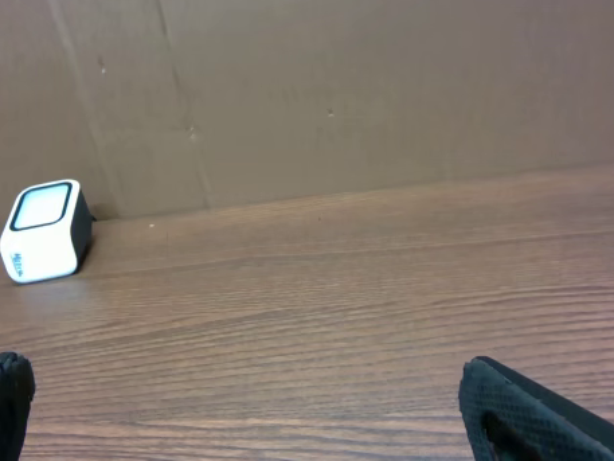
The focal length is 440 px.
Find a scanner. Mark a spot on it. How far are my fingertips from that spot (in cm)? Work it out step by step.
Where the fingertips would meet: at (253, 377), depth ≈ 9.5 cm
Scanner: at (43, 229), depth ≈ 53.2 cm
Ahead = object depth − fingertip depth = 53.2 − 9.5 = 43.7 cm
Right of the fingertips ≈ -25.8 cm
Down from the fingertips ≈ -2.0 cm
Straight-line distance = √(ahead² + right² + down²) = √(43.7² + (-25.8)² + (-2.0)²) = 50.8 cm
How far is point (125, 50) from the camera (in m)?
0.576
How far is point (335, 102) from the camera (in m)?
0.573
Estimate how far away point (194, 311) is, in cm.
43.2
